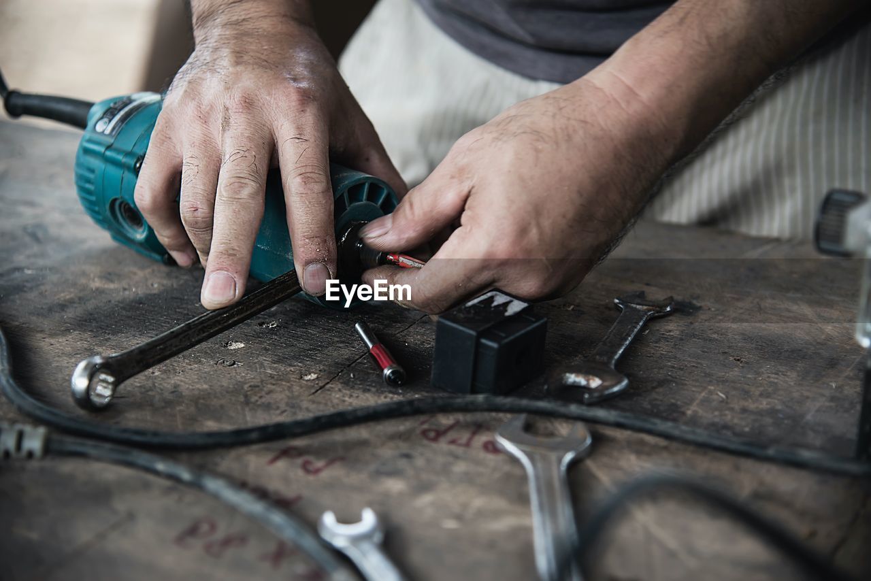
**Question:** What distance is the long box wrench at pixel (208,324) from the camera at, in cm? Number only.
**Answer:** 62.0

